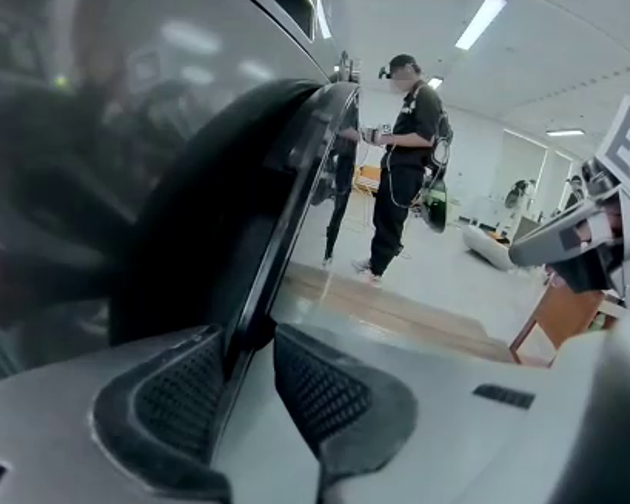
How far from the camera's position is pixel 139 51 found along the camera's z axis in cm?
4.4

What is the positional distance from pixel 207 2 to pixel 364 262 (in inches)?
90.23

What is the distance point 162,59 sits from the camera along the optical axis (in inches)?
2.09

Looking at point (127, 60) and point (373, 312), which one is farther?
point (373, 312)

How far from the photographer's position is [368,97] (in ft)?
16.22

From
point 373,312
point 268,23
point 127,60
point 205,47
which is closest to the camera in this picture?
point 127,60

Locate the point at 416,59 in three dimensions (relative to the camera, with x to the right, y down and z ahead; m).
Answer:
(2.013, -3.195, 3.270)

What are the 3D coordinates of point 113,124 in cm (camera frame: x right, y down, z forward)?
(-6.3, -4.1, 4.8)

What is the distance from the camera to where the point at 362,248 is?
2578mm

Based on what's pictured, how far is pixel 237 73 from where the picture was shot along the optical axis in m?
0.10

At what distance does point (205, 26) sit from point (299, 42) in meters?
0.10

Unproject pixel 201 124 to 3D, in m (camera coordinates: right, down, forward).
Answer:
(-0.049, -0.057, 0.084)

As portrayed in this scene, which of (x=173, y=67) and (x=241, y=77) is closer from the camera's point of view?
(x=173, y=67)

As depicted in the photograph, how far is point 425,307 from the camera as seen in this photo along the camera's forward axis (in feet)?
5.13

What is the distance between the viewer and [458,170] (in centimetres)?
519.4

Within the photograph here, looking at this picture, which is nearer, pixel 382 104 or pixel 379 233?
pixel 379 233

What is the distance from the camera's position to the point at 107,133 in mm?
48

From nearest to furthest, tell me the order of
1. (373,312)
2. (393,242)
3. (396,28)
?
(373,312)
(393,242)
(396,28)

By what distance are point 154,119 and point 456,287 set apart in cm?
270.9

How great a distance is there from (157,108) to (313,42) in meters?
0.15

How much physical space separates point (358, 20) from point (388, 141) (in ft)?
8.75

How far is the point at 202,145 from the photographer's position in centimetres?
8.9

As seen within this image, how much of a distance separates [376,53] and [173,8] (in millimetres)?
4896
